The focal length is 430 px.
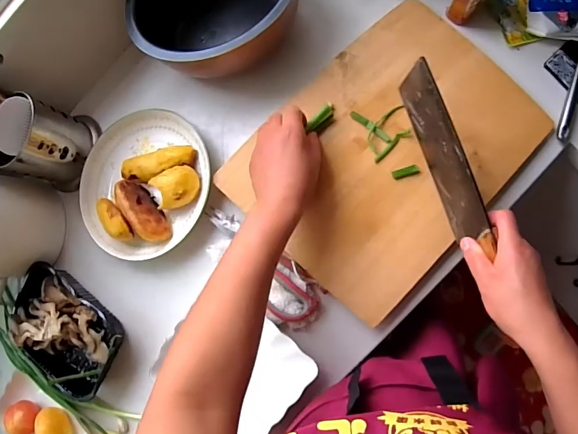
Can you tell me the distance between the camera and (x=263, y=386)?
522mm

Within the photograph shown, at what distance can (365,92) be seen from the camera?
536mm

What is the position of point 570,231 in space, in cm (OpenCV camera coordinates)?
(57.6, 1.4, 74.9)

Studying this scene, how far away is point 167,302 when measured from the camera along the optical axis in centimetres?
56.4

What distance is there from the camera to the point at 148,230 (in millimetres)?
538

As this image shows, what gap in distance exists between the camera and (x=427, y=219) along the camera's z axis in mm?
508

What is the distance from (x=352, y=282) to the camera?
1.669 ft

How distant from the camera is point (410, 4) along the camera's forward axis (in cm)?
54.2

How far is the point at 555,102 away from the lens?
0.512 m

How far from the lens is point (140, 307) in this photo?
1.873 ft

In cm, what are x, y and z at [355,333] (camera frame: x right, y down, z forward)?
(8.3, 14.7, 52.8)

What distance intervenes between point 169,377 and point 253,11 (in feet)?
1.733

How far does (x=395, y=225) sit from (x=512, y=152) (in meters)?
0.186

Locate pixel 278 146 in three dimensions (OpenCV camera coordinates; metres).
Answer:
(-0.013, -0.077, 0.465)
